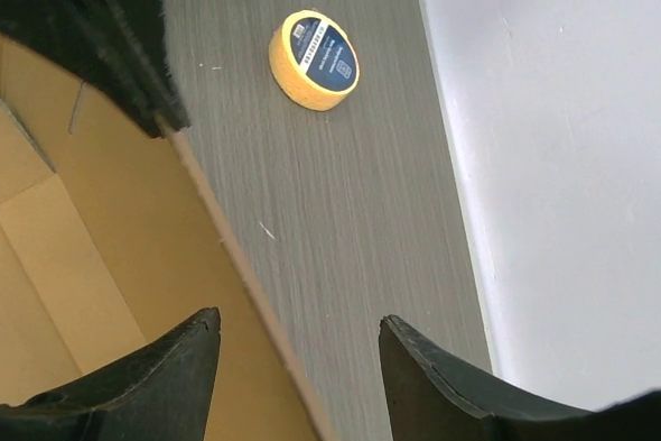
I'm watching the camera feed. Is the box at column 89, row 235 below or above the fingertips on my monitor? above
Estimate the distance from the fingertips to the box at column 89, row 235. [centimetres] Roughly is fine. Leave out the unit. 28
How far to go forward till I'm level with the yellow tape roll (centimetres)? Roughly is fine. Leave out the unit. 42
